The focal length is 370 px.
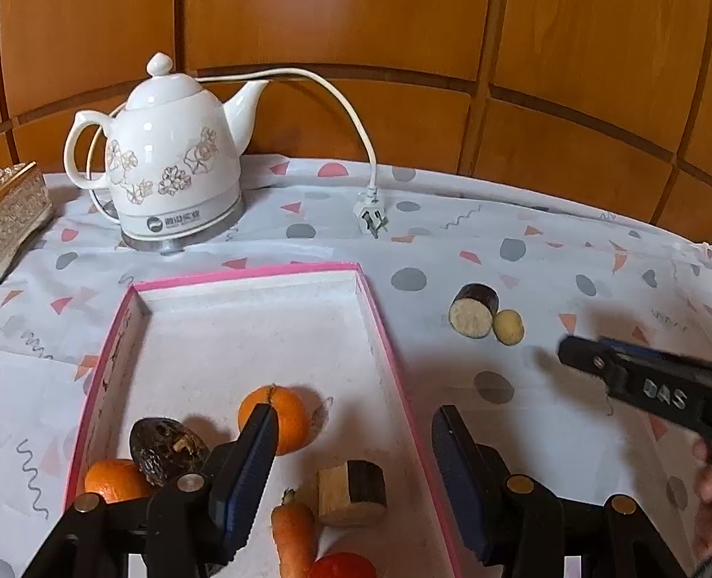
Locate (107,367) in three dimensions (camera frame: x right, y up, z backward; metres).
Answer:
(-0.166, -0.050, -0.201)

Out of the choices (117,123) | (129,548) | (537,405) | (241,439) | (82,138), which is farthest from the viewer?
(82,138)

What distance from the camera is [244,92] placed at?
33.3 cm

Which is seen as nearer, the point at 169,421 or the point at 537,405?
the point at 169,421

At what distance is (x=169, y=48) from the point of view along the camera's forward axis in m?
0.358

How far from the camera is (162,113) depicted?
0.929 feet

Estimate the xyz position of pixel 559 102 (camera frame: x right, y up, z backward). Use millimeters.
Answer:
(276, 259, -398)

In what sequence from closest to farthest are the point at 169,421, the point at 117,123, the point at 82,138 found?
the point at 169,421, the point at 117,123, the point at 82,138

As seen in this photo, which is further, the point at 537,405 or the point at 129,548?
the point at 537,405

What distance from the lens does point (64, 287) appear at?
0.289 metres

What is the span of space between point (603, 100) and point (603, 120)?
3.3 centimetres

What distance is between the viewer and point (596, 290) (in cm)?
35.7

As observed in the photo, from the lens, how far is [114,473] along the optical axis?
5.22 inches

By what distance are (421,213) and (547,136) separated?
0.743 ft

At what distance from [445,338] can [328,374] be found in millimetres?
95

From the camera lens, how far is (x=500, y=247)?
0.370 metres

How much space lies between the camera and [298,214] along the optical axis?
406 millimetres

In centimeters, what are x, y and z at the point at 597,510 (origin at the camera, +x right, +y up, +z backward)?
(5.8, -5.1, -6.1)

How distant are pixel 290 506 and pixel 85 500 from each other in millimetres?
111

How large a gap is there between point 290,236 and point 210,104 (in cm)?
16.3

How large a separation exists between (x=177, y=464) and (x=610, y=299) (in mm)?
437

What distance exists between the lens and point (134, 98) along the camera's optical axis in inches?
11.08

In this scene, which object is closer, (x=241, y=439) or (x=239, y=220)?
(x=241, y=439)
